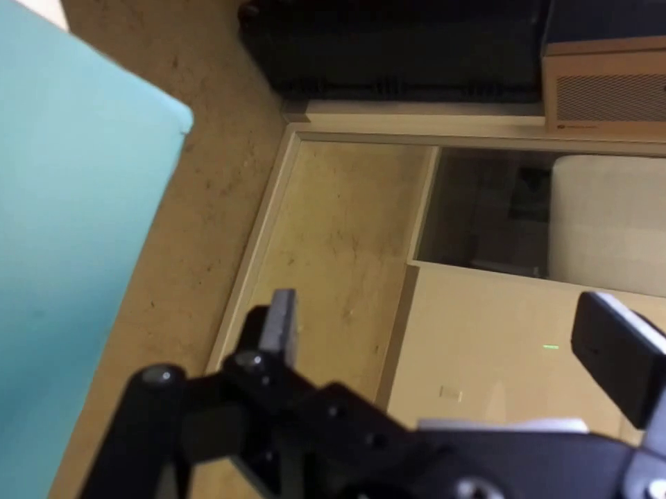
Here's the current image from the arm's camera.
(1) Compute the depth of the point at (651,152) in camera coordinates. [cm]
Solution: 146.1 centimetres
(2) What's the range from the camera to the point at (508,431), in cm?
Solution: 9.5 centimetres
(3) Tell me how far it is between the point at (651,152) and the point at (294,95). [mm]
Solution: 1170 millimetres
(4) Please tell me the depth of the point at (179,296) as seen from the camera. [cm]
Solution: 156.4 centimetres
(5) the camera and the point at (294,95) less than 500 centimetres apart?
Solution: yes
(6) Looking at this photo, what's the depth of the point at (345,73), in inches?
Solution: 65.7 inches
